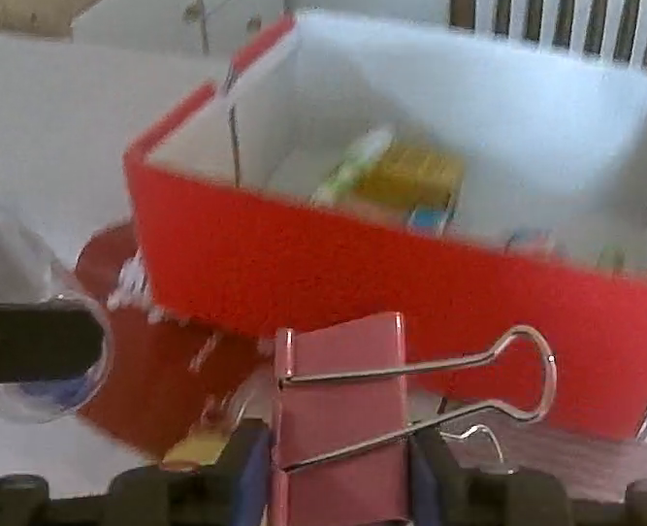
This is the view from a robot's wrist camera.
[request] Of the two, the spot at pixel (279, 123) and the pink binder clip near (341, 431), which one is farther back?
[1] the spot at pixel (279, 123) [2] the pink binder clip near (341, 431)
[reply] [1]
[request] Find the depth of the spot at pixel (596, 98).
[1] 1.144 meters [2] 0.708 meters [3] 0.439 meters
[reply] [3]
[request] depth from camera for the spot at pixel (336, 309)
[1] 0.684 meters [2] 0.351 meters
[reply] [2]
[request] Please compare the spot at pixel (365, 506) and the spot at pixel (127, 122) and say which is nearer to the camera.
[1] the spot at pixel (365, 506) [2] the spot at pixel (127, 122)
[reply] [1]
[request] Which is nearer to the camera, would you say: the spot at pixel (142, 79) or the spot at pixel (558, 272)?
[1] the spot at pixel (142, 79) [2] the spot at pixel (558, 272)
[reply] [2]
